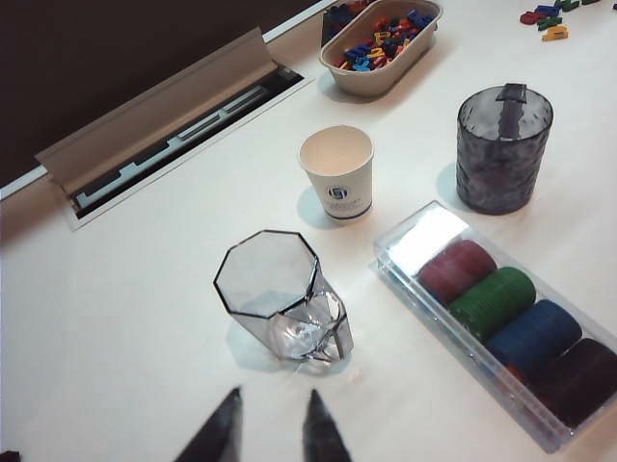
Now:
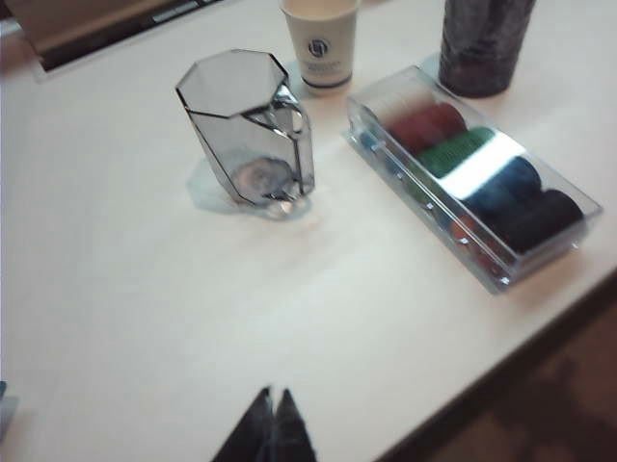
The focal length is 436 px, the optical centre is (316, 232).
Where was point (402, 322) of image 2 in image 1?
out of view
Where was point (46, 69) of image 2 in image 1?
[79, 215]
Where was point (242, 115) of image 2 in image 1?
[280, 312]
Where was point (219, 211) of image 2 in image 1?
[261, 368]
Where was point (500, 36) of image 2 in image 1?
[517, 166]
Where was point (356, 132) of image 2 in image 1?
[384, 268]
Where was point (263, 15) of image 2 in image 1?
[277, 134]
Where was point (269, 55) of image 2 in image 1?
[298, 234]
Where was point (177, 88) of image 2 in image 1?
[215, 281]
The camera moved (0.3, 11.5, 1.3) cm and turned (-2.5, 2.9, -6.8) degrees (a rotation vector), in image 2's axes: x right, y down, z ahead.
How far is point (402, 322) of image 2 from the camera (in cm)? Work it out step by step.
Same point in image 1: out of view, so can't triangulate
Depth by eye ≈ 30.1 cm
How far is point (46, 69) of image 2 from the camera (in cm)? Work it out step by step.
Same point in image 1: (79, 215)
Lens distortion: small
Without the rotation = (79, 215) rotated by (2.5, -2.9, 6.8) degrees = (54, 165)
Shift in y = 165 - 69 = 96 px
Pixels from centre = 165 - 232 = -67 px
Depth = (focal length × move down - pixels from centre × move ahead) / shift = (436 × 11.5 - (-67) × 1.3) / 96 = (5014 - (-87.1)) / 96 = 5101.1 / 96 = 53.1 cm
